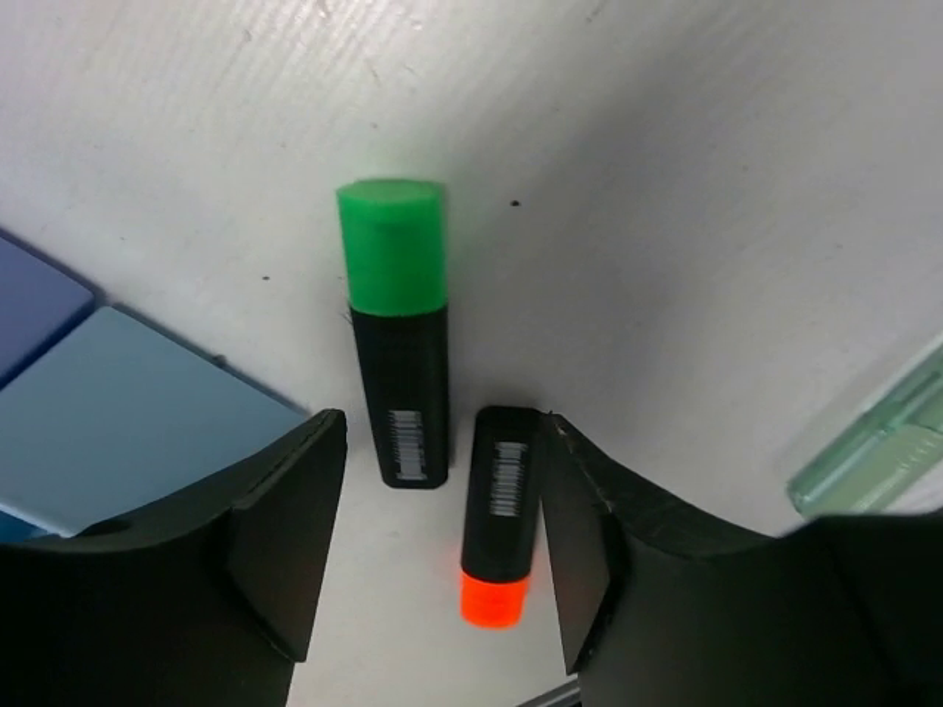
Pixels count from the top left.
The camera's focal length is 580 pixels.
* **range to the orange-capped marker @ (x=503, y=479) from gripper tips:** 5.4 cm.
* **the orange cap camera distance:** 22.7 cm.
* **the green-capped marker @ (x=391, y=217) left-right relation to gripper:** Left.
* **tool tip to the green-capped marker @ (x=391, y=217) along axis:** 3.4 cm.
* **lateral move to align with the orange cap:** 1.8 cm to the right.
